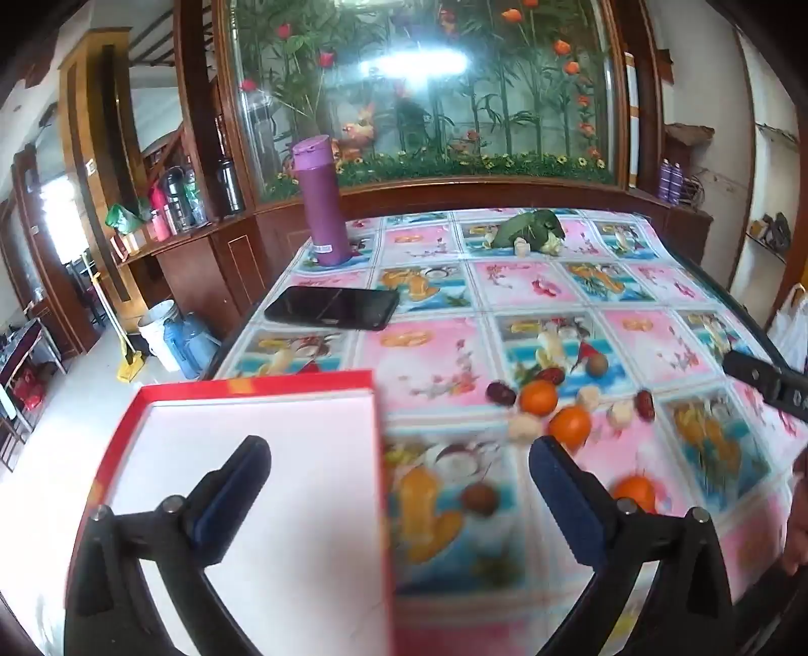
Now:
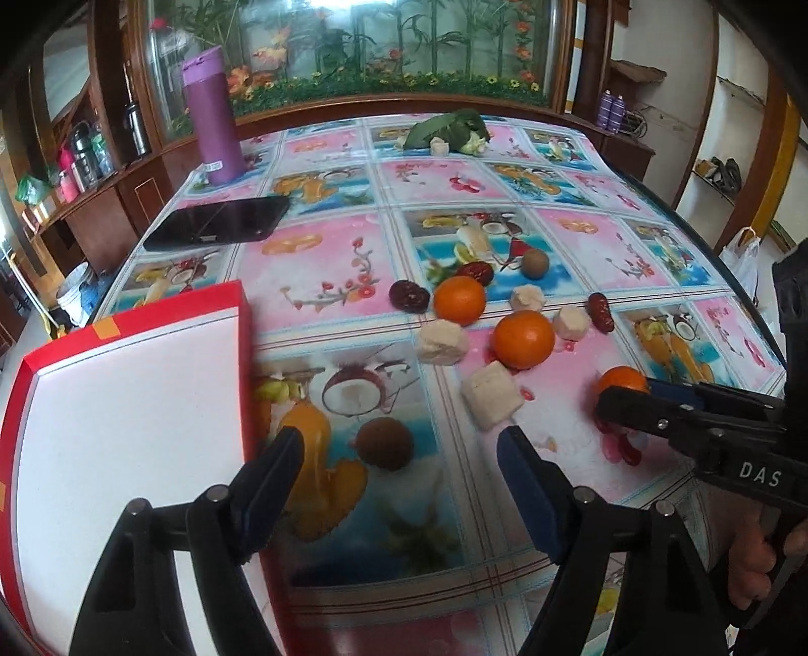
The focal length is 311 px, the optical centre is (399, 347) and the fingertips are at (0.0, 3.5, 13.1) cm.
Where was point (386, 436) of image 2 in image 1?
[479, 495]
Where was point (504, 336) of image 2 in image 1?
[560, 422]
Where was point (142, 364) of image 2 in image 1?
[279, 422]
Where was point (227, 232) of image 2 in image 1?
[347, 320]
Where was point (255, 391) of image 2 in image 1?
[383, 457]
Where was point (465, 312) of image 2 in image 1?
[542, 408]
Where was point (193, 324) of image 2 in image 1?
[328, 397]
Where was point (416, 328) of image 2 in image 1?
[505, 419]
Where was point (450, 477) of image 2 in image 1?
[522, 525]
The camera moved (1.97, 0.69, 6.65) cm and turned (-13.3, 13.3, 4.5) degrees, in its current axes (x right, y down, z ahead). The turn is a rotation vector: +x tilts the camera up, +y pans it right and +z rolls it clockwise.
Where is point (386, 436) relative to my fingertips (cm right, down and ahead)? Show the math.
Same point in image 1: (479, 495)
Lens distortion: too large to triangulate
Estimated depth ≈ 14.4 cm
Right of the camera = (x − centre x) × depth ÷ focal length = (386 − 399) × 14.4 ÷ 311 = -0.6 cm
Down from the camera = (y − centre y) × depth ÷ focal length = (436 − 347) × 14.4 ÷ 311 = 4.1 cm
From the fingertips = (right, down, depth) − fingertips = (-0.6, 4.1, 14.4) − (0.0, 3.5, 13.1) = (-0.6, 0.6, 1.3) cm
Between the fingers? maybe
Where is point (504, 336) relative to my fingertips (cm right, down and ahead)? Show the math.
Same point in image 1: (560, 422)
Lens distortion: too large to triangulate
Estimated depth ≈ 15.5 cm
Right of the camera ≈ 5.5 cm
Down from the camera ≈ -0.6 cm
From the fingertips = (right, down, depth) − fingertips = (5.5, -0.6, 15.5) − (0.0, 3.5, 13.1) = (5.5, -4.1, 2.4) cm
Between the fingers? no
